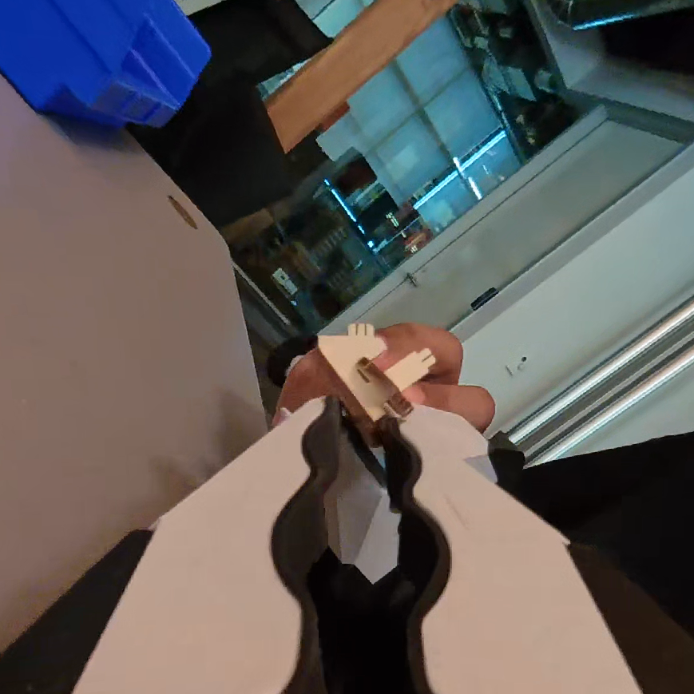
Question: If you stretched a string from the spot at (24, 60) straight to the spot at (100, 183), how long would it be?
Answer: Looks like 7.2 centimetres.

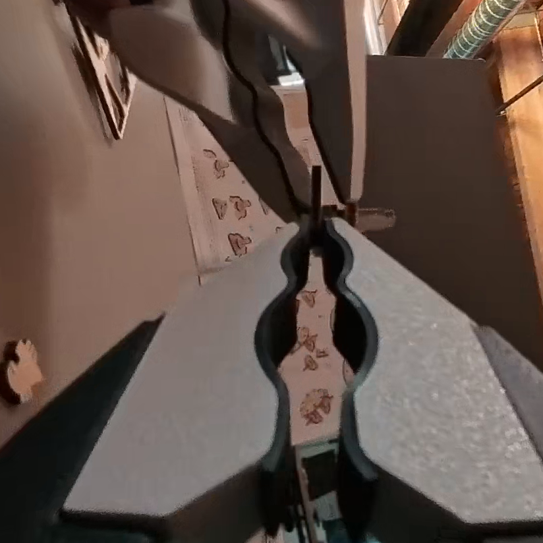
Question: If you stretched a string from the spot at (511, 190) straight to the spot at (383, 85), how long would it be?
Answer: Looks like 22.6 centimetres.

